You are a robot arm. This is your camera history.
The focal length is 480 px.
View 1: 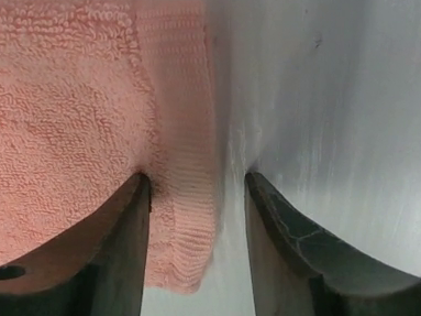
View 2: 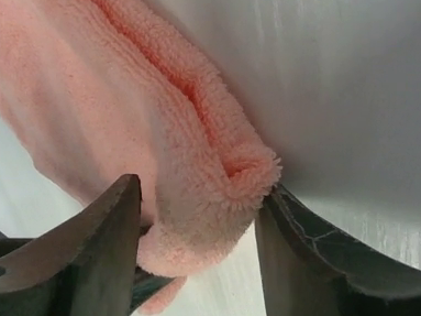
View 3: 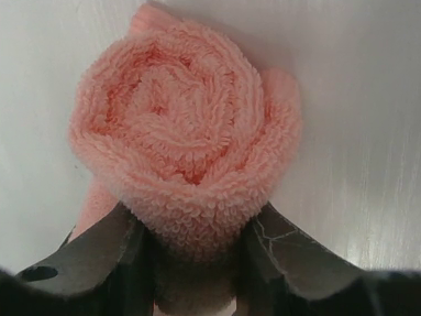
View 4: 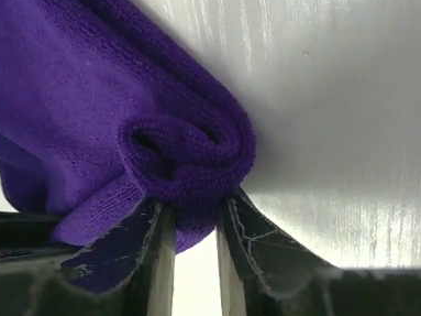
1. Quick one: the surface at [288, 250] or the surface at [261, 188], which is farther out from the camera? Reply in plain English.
Comparing the surface at [261, 188] with the surface at [288, 250], the object at greater depth is the surface at [261, 188].
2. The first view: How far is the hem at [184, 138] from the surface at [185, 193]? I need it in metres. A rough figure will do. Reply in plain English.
The distance from the hem at [184, 138] to the surface at [185, 193] is 0.02 m.
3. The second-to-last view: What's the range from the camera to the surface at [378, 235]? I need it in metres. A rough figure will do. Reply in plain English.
Seen from the camera, the surface at [378, 235] lies at a depth of 0.16 m.
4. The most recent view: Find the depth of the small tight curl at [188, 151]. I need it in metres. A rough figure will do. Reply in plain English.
The depth of the small tight curl at [188, 151] is 0.14 m.
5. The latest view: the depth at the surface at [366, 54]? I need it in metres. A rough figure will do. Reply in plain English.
The distance between the camera and the surface at [366, 54] comes out to 0.10 m.
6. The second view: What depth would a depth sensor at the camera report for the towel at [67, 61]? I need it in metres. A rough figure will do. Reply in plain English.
The towel at [67, 61] is at a depth of 0.16 m.
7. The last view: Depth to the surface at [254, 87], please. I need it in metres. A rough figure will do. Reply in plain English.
The distance between the lens and the surface at [254, 87] is 0.12 m.
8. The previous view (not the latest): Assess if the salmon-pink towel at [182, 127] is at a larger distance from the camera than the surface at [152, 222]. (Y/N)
Y
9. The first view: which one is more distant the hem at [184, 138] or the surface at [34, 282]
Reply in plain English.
Between the surface at [34, 282] and the hem at [184, 138], the one that lies farther from the camera is the hem at [184, 138].
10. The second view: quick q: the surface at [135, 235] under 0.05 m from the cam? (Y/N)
N
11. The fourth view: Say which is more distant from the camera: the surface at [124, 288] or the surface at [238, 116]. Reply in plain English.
Checking the surface at [124, 288] against the surface at [238, 116], the farther from the camera turns out to be the surface at [238, 116].
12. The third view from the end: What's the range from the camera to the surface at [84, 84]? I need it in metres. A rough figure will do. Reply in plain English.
The surface at [84, 84] has a depth from the camera of 0.16 m.
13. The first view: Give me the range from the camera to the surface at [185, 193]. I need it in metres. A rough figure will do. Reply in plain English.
From where the picture was taken, the surface at [185, 193] is about 0.15 m away.
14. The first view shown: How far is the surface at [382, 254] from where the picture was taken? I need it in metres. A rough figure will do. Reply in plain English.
The distance from the camera to the surface at [382, 254] is 0.17 m.
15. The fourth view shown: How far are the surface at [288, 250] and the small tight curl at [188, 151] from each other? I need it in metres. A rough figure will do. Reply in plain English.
The 3D distance between the surface at [288, 250] and the small tight curl at [188, 151] comes to 0.06 m.
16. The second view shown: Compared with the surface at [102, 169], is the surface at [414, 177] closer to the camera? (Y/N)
Y
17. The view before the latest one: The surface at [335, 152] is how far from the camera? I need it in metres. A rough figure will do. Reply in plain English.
From the lens, the surface at [335, 152] is about 0.15 m away.
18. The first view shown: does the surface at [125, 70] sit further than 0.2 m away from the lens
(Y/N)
N
